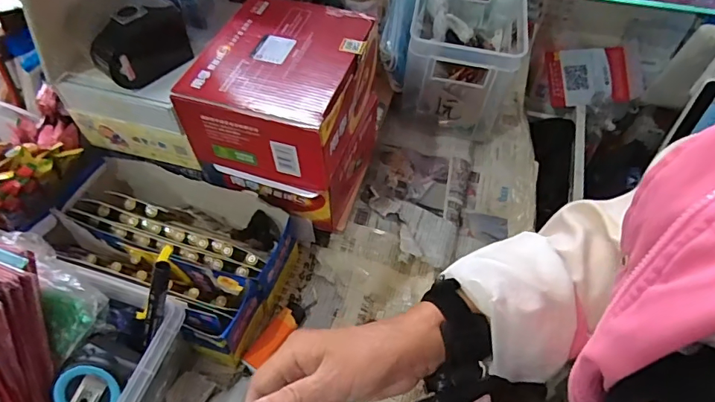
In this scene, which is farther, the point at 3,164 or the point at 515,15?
the point at 515,15

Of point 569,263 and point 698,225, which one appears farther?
point 569,263

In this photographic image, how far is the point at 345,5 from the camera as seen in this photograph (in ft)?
2.07

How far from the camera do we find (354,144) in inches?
21.36

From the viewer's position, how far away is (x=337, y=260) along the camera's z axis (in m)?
0.57

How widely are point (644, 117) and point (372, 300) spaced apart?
0.80 metres

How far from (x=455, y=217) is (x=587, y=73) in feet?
1.78

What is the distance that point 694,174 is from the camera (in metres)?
0.24

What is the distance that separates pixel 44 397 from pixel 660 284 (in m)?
0.45

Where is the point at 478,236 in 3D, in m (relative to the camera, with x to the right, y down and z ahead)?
(0.161, 0.047, 0.637)

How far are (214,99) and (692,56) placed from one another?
739 mm

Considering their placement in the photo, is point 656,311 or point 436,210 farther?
point 436,210

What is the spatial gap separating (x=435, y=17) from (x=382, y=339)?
506 millimetres

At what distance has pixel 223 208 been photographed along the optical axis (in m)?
0.57

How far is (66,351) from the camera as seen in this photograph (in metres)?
0.40

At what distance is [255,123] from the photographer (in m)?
0.42

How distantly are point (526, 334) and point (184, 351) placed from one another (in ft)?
1.12

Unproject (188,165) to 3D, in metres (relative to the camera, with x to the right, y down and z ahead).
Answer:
(-0.184, -0.039, 0.521)

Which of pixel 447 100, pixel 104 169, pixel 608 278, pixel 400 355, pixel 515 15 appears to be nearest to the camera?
pixel 400 355

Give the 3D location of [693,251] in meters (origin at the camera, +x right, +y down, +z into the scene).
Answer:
(0.161, 0.024, 0.229)

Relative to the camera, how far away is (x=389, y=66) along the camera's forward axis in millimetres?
664

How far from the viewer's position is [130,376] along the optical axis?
0.39 meters

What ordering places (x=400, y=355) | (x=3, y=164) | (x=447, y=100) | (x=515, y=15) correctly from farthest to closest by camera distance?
(x=515, y=15)
(x=447, y=100)
(x=3, y=164)
(x=400, y=355)
